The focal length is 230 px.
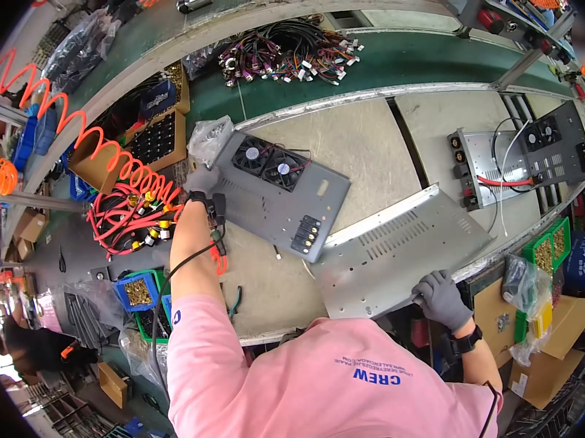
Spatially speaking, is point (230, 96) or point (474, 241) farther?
point (230, 96)

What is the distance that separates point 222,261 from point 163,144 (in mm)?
420

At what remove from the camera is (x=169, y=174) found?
0.670 meters

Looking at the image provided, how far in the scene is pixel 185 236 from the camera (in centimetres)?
35.0

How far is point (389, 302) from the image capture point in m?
0.414

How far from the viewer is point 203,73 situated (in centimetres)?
66.5

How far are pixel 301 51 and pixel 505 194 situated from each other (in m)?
0.882

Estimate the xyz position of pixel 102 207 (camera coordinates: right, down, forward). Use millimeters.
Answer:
(-813, -46, 698)

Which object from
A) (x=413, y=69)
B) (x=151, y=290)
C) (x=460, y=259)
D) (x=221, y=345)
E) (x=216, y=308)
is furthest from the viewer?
(x=413, y=69)

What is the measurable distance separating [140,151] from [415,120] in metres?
0.933

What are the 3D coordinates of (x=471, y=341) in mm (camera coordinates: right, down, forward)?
(338, 239, 277)

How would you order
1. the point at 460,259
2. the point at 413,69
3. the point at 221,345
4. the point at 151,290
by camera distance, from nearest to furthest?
the point at 221,345, the point at 460,259, the point at 151,290, the point at 413,69

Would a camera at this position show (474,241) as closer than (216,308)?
No

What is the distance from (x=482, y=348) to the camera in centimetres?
25.5

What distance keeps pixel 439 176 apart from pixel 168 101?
0.910 m

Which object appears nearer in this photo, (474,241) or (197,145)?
(474,241)

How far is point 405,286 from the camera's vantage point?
1.387 feet

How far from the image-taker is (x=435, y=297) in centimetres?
33.8

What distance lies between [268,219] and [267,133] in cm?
26.6

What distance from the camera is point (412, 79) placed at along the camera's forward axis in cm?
60.7

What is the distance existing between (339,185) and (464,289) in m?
0.546

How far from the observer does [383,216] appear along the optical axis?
58.1 centimetres

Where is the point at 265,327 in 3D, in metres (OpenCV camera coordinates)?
(-0.083, 0.321, 0.604)
